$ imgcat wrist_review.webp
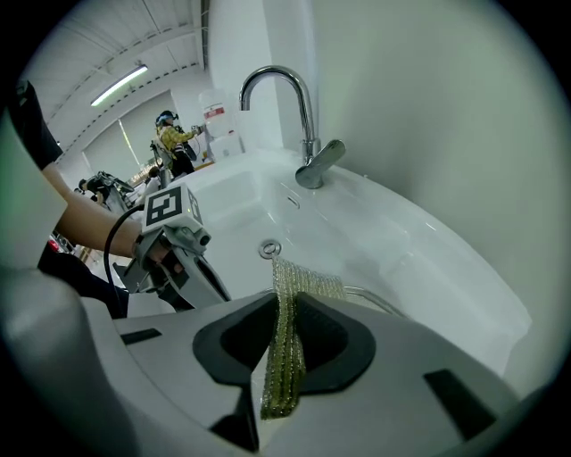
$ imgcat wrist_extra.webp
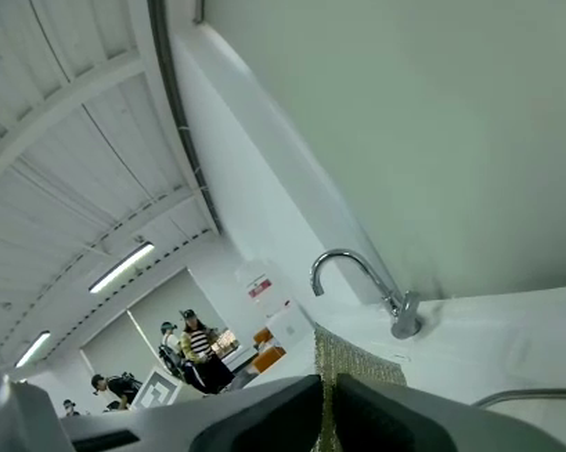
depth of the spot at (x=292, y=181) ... 756 millimetres
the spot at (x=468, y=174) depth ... 323 millimetres
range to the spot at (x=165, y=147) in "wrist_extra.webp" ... 2257 millimetres
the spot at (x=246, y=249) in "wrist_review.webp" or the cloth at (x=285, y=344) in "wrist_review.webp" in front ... the cloth at (x=285, y=344) in "wrist_review.webp"
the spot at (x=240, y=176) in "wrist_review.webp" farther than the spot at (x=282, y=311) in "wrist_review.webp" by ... 393 millimetres
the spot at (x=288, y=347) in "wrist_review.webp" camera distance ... 91 millimetres
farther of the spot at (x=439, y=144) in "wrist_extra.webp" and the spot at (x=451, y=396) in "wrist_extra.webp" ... the spot at (x=439, y=144) in "wrist_extra.webp"
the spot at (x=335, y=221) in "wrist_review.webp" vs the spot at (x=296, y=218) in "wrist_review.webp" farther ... the spot at (x=296, y=218) in "wrist_review.webp"
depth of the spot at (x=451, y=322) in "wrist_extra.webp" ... 290 millimetres
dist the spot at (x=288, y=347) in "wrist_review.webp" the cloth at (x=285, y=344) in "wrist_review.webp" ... 4 millimetres
